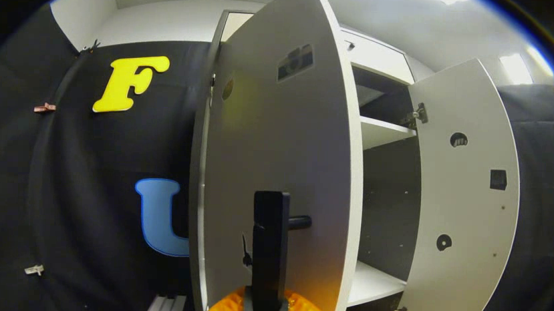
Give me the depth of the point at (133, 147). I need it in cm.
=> 52.6 centimeters.
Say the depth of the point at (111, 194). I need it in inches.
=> 18.7 inches.
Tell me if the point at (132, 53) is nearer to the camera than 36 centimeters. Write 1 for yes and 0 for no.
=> 0
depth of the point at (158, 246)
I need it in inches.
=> 19.6 inches.
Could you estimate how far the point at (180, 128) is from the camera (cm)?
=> 59.1 centimeters.
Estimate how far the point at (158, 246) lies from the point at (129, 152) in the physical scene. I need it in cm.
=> 32.9 centimeters.
